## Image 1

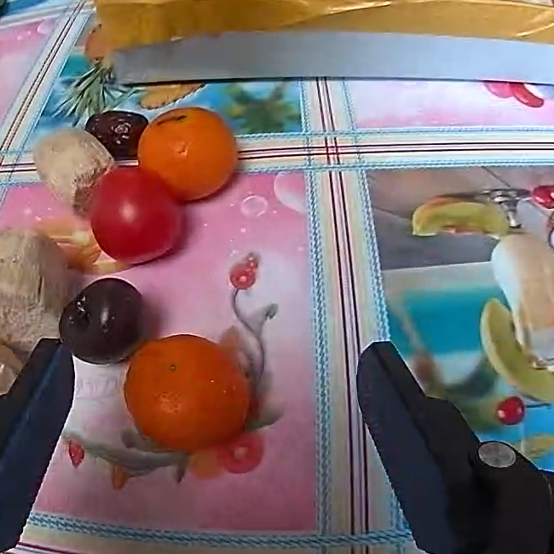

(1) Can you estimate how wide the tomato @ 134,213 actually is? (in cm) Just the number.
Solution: 3.3
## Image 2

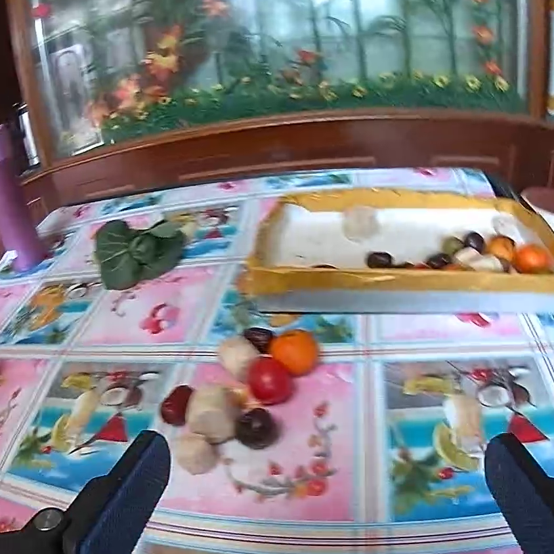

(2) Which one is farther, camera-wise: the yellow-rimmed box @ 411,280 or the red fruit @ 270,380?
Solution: yellow-rimmed box
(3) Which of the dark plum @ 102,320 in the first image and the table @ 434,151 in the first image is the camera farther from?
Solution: table
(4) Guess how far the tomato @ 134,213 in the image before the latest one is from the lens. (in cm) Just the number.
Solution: 16.1
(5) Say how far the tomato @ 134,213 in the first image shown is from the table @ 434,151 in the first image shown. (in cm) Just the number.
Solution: 11.8
